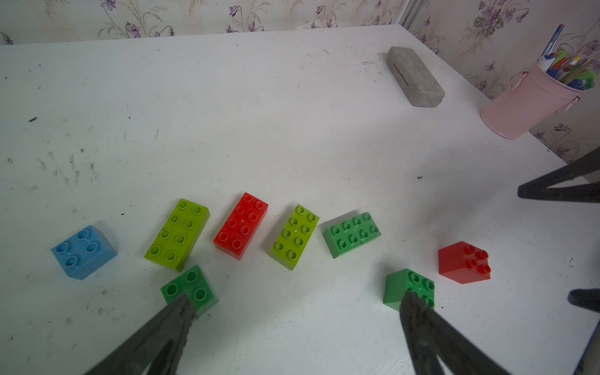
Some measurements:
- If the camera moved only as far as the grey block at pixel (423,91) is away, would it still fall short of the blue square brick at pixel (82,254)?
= no
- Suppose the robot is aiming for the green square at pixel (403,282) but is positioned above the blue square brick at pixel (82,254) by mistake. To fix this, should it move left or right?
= right
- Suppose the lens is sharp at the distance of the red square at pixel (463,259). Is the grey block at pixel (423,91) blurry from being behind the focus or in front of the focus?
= behind the focus
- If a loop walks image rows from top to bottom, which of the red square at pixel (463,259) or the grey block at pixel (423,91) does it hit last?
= the red square
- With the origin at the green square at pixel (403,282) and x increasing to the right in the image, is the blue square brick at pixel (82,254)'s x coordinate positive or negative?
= negative
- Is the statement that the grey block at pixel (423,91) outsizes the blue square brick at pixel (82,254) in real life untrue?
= no
